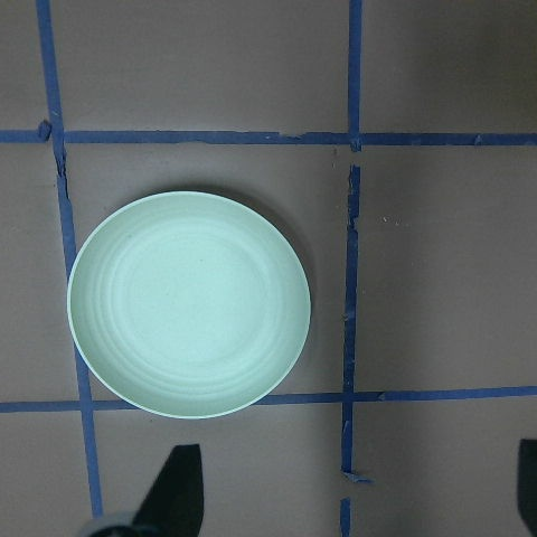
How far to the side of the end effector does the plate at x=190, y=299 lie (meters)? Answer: Left: 0.126 m.
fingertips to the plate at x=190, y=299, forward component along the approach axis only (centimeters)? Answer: Around 29.9 cm.
